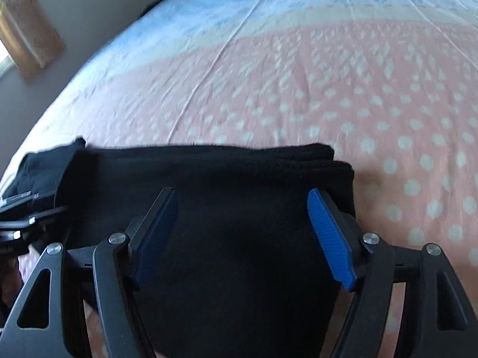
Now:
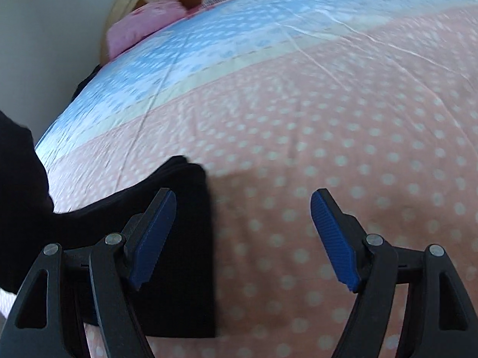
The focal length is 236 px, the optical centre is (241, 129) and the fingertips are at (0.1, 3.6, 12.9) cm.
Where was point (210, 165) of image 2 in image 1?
[332, 144]
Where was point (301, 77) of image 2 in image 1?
[442, 57]
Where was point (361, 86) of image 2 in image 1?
out of view
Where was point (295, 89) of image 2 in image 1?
[440, 71]
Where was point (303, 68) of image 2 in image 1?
[441, 46]
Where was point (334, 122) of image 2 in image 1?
out of view
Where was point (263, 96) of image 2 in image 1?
[400, 66]
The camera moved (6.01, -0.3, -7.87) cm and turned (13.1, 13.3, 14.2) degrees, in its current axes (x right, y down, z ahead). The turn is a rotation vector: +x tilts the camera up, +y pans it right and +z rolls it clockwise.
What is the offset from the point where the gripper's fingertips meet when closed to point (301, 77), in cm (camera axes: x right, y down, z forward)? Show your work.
Match in image 1: (442, 57)
Lens distortion: too large to triangulate
Estimated depth ≈ 29.4 cm
Right of the camera ≈ 7.7 cm
Down from the camera ≈ -6.8 cm
From the fingertips = (right, down, depth) - fingertips = (7.7, -6.8, 29.4) - (0.1, 3.6, 12.9) = (7.6, -10.4, 16.5) cm
Is that point where the fingertips would close? no
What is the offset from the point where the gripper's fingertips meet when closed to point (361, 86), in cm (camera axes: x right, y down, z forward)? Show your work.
Match in image 1: out of view, so can't triangulate
Estimated depth ≈ 22.9 cm
Right of the camera ≈ 13.0 cm
Down from the camera ≈ -4.7 cm
From the fingertips = (right, down, depth) - fingertips = (13.0, -4.7, 22.9) - (0.1, 3.6, 12.9) = (12.9, -8.3, 10.0) cm
Is that point where the fingertips would close? no
